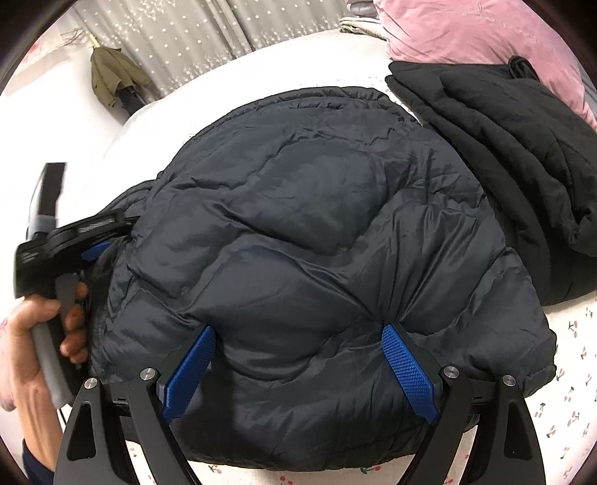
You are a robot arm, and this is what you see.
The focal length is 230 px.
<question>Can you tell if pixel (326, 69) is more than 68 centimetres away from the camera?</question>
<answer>no</answer>
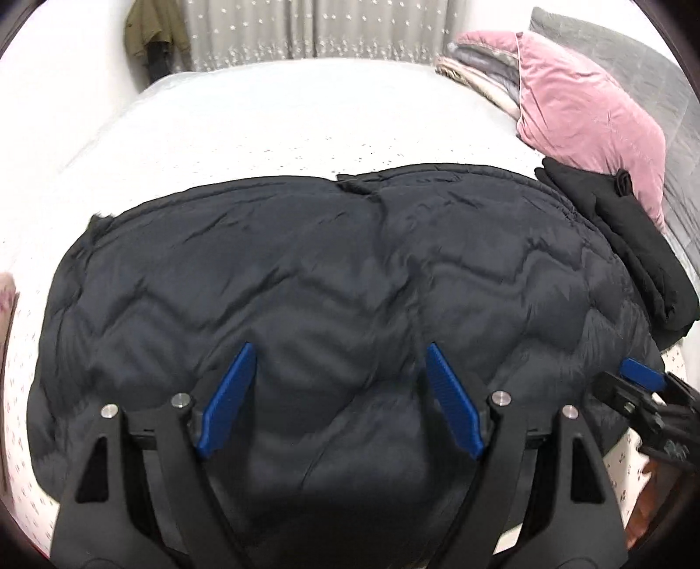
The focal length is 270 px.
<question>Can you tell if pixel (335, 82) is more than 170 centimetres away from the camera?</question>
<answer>no</answer>
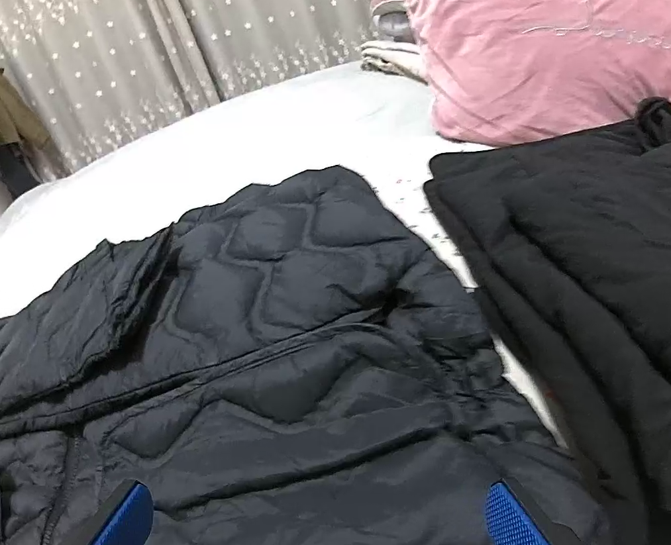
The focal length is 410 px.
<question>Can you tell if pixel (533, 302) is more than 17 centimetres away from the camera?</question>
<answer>yes</answer>
